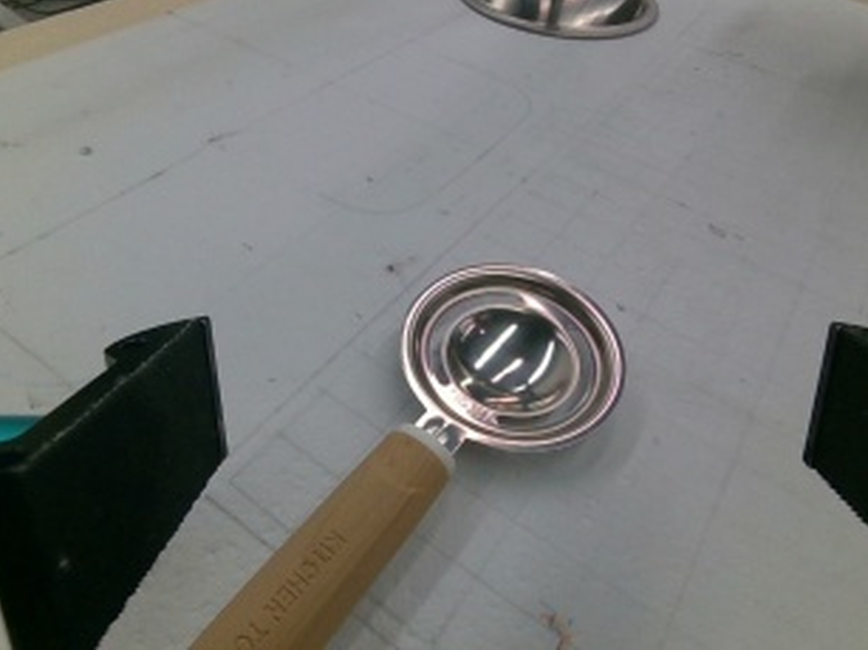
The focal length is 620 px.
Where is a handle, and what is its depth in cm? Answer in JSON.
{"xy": [335, 546], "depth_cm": 14.5}
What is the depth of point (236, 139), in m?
0.289
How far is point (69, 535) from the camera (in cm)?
6.1
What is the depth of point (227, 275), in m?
0.228
